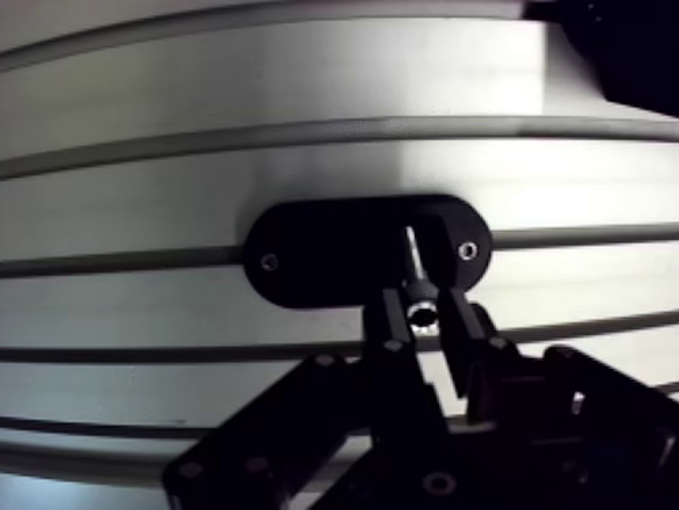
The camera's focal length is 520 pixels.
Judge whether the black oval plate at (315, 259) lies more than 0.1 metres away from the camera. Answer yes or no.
Yes.

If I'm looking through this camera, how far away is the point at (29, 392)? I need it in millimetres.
Roughly 249 millimetres.

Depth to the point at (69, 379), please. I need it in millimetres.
Roughly 245 millimetres.

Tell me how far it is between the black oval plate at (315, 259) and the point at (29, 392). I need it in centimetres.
Roughly 18.6 centimetres.

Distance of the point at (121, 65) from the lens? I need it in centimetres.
Roughly 19.0 centimetres.

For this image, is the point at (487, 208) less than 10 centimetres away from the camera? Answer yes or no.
No.

